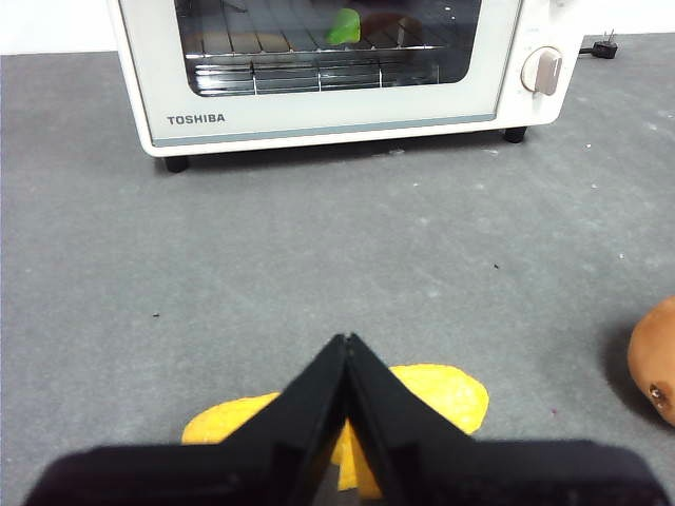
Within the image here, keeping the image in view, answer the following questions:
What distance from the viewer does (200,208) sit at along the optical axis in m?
0.368

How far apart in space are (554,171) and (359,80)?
0.635 ft

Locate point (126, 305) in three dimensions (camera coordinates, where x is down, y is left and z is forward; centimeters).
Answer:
(3.1, 13.1, 28.6)

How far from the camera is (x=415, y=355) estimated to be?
26.3cm

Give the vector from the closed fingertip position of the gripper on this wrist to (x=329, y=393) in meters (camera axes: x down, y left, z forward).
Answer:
(-0.002, 0.004, -0.027)

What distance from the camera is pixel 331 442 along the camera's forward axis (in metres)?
0.098

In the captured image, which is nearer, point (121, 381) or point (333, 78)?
point (121, 381)

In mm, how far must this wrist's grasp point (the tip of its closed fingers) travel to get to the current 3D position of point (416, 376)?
92

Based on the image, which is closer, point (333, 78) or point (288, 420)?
point (288, 420)

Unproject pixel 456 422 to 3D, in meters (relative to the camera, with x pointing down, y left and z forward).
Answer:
(0.070, -0.046, 0.199)

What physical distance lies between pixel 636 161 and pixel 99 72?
608 millimetres

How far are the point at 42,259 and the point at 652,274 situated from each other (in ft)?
1.329

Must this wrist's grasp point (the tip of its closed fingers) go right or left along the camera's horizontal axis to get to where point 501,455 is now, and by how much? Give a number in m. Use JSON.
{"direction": "right", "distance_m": 0.017}

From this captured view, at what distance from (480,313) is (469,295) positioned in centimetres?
1.5

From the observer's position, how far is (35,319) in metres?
0.275

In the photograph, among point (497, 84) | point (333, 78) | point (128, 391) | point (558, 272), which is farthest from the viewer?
point (497, 84)

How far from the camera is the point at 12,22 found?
620mm

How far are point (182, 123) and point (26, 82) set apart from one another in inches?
13.06

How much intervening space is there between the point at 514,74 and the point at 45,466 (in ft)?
1.358

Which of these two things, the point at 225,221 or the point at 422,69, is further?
the point at 422,69

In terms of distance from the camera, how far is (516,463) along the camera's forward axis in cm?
5.3

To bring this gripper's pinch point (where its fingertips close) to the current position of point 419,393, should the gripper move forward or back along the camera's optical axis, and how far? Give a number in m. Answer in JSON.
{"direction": "forward", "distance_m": 0.076}

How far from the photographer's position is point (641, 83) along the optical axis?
2.053 ft

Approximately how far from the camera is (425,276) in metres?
0.314

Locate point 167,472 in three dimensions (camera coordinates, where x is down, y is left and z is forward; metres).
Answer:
(0.024, 0.020, 0.053)

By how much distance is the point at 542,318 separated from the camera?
288 millimetres

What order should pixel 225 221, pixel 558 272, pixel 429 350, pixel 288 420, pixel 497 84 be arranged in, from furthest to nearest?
pixel 497 84 > pixel 225 221 > pixel 558 272 > pixel 429 350 > pixel 288 420
